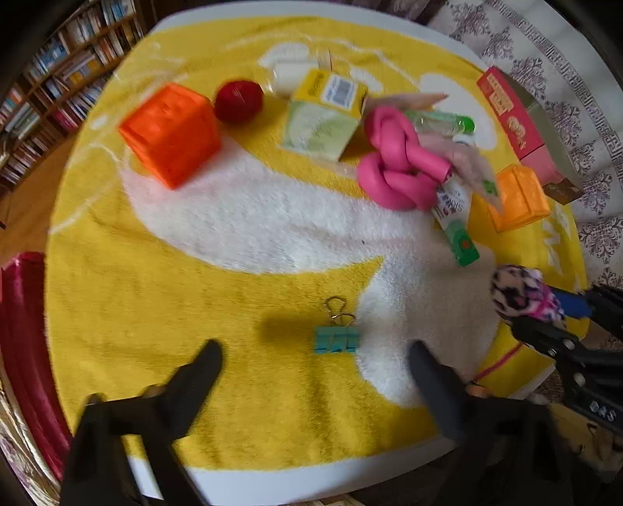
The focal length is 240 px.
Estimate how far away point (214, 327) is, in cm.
13.6
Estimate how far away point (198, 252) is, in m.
0.141
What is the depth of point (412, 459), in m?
0.142
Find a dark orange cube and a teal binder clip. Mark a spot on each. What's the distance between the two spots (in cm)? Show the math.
Dark orange cube: at (154, 132), depth ≈ 10.2 cm
Teal binder clip: at (334, 338), depth ≈ 14.1 cm
Difference across the image ≈ 16.5 cm
Depth difference = 14.1 - 10.2 = 3.9 cm
Distance = √(difference across the image² + depth difference²) = √(16.5² + 3.9²) = 17.0 cm
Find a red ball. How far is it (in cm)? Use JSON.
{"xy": [238, 101], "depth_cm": 13.8}
